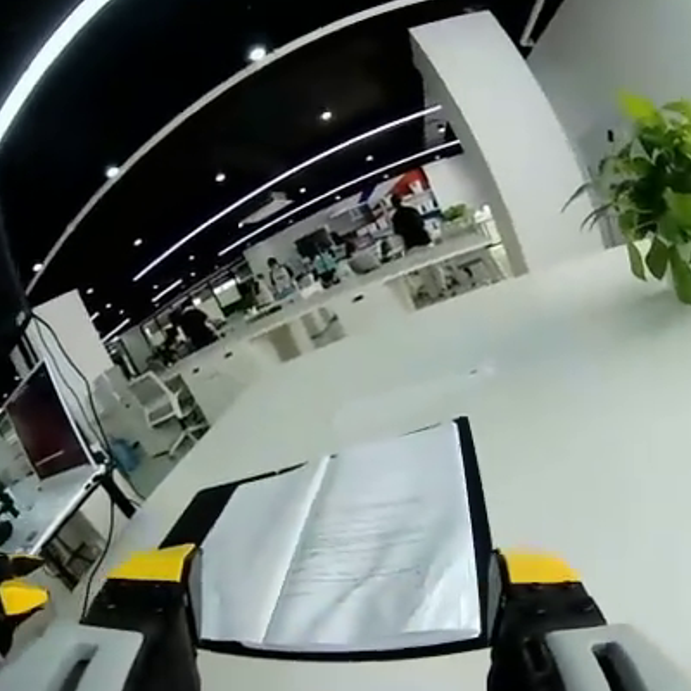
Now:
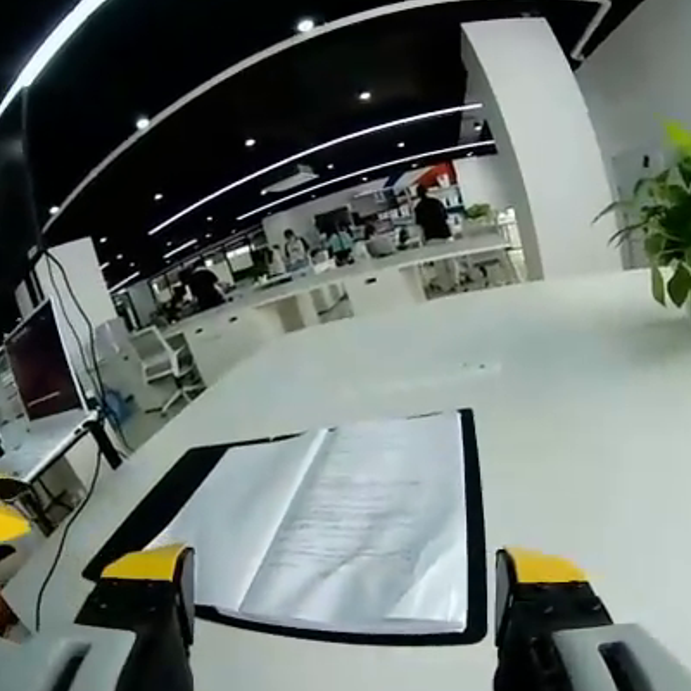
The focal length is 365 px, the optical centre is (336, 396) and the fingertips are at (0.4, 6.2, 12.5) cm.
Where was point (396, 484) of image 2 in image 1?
[401, 502]
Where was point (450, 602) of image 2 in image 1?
[461, 611]
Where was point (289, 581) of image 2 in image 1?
[307, 609]
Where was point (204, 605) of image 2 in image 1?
[229, 640]
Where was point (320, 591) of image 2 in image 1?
[337, 615]
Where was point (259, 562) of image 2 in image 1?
[278, 594]
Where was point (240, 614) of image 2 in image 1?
[264, 645]
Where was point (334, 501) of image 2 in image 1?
[342, 526]
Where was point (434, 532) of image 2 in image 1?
[441, 545]
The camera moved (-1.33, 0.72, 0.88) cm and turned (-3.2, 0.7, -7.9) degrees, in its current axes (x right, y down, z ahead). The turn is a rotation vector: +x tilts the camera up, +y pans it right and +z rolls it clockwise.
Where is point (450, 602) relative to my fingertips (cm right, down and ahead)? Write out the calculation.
In image 1: (461, 611)
Lens distortion: large, but it has little effect on this depth
Corrected for the turn = (461, 611) rotated by (3.2, -0.7, 7.9) degrees = (424, 598)
Parallax in x = 424 - 450 = -26 px
Pixels from centre = 424 - 336 = 88 px
Depth = (focal length × move right - pixels from centre × move ahead) / parallax = (365 × (-1.33) - 88 × 0.88) / (-26) = (-485.45 - 77.44) / (-26) = -562.89 / (-26) = 21.6 cm
Right of the camera ≈ 7.9 cm
Down from the camera ≈ 14.4 cm
From the fingertips = (right, down, depth) - fingertips = (7.9, 14.4, 21.6) - (0.4, 6.2, 12.5) = (7.5, 8.2, 9.1) cm
Between the fingers? no
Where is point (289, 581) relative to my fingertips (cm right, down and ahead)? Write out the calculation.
In image 1: (307, 609)
Lens distortion: too large to triangulate
Estimated depth ≈ 28.3 cm
Right of the camera ≈ -4.0 cm
Down from the camera ≈ 15.9 cm
From the fingertips = (right, down, depth) - fingertips = (-4.0, 15.9, 28.3) - (0.4, 6.2, 12.5) = (-4.4, 9.7, 15.8) cm
Between the fingers? no
